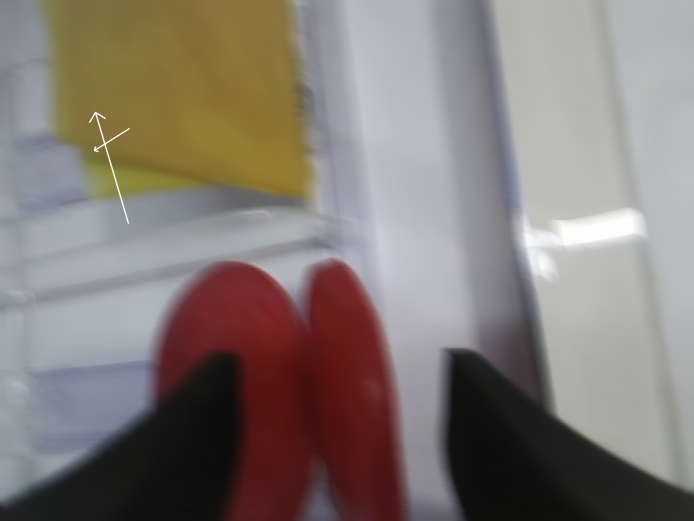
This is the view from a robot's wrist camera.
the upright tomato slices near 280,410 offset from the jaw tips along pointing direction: 2.0 in
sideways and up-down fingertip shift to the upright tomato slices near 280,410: 0.7 in left, 1.6 in down
